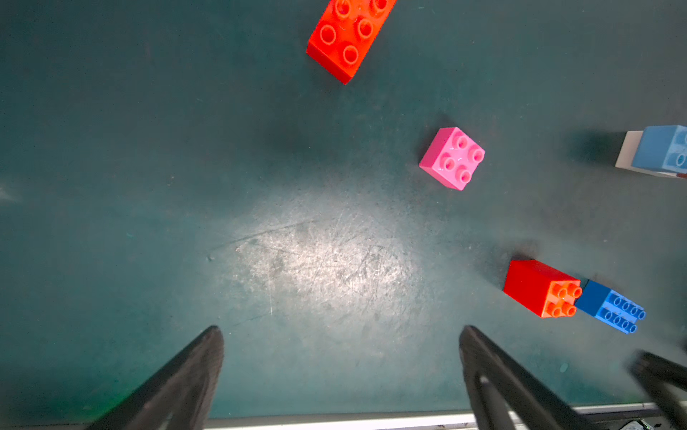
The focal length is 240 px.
lateral and vertical gripper move to the pink square brick at (452, 158) = Right by 8 cm, then up by 4 cm.
lateral correction for the blue brick at (602, 302) = Right.
forward gap from the fingertips along the gripper's pointing direction to the blue brick at (602, 302) = 11 cm.
forward reach from the gripper tips to the pink square brick at (452, 158) = 10 cm.
